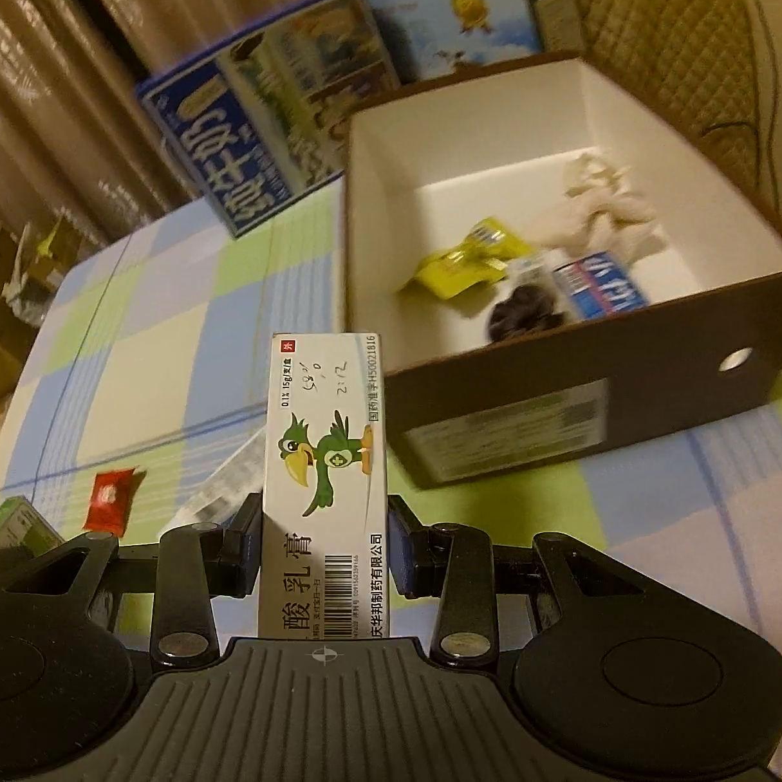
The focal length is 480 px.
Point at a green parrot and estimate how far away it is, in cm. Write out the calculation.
Pixel: (337, 452)
Edges: (287, 470), (371, 436)
Apparent size = √((371 − 287)² + (470 − 436)²) = 91 px
Real size ≈ 2.6 cm
Depth = focal length × real size ÷ apparent size = 480 × 2.6 ÷ 91 = 13.7 cm
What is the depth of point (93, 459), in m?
0.449
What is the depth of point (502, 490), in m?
0.270
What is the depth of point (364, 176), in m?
0.389
